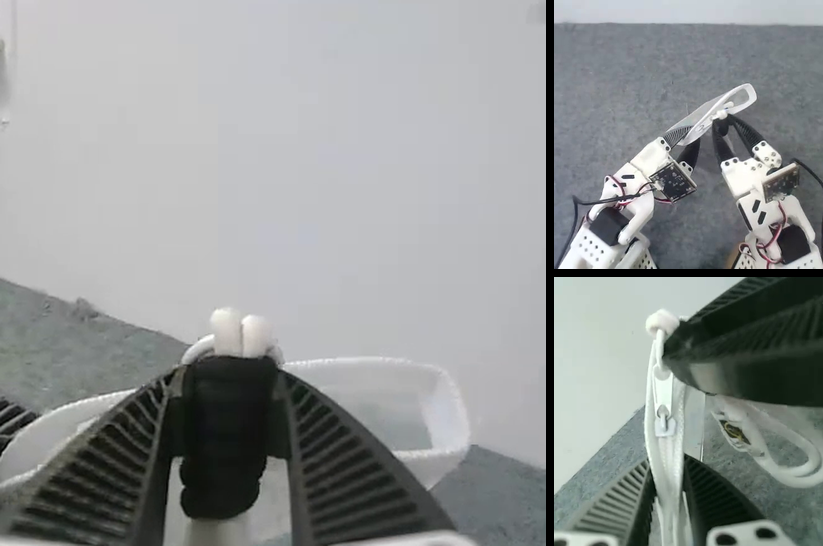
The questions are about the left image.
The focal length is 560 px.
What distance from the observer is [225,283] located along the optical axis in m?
0.53

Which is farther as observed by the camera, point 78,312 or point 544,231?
point 78,312

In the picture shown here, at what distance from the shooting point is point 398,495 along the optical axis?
0.283ft

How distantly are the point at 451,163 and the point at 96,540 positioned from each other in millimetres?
400

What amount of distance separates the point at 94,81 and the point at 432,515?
533mm

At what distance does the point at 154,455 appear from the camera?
0.322 ft

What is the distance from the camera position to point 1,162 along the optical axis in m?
0.60

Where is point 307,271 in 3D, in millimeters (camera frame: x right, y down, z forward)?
(30, -2, 496)

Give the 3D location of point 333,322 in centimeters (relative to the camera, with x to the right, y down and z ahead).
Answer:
(5.4, 4.4, 50.1)

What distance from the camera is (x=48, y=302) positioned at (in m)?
0.62

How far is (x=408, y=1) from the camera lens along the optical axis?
40.7cm

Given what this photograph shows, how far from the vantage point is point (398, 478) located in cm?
8.9

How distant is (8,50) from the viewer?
569 mm

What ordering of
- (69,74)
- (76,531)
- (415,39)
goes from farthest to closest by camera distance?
(69,74) → (415,39) → (76,531)

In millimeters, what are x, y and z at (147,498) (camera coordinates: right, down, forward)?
(-20, 36, 90)

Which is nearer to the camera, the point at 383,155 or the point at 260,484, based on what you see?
the point at 260,484

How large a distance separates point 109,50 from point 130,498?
0.51 metres

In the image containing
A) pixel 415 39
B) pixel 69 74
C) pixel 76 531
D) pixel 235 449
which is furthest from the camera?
pixel 69 74

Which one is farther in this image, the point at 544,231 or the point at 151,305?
the point at 151,305

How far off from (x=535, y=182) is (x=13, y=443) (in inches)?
15.01

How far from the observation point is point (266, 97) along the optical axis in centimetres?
46.7

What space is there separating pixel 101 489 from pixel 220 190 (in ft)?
1.42

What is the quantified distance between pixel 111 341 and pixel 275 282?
0.18 m
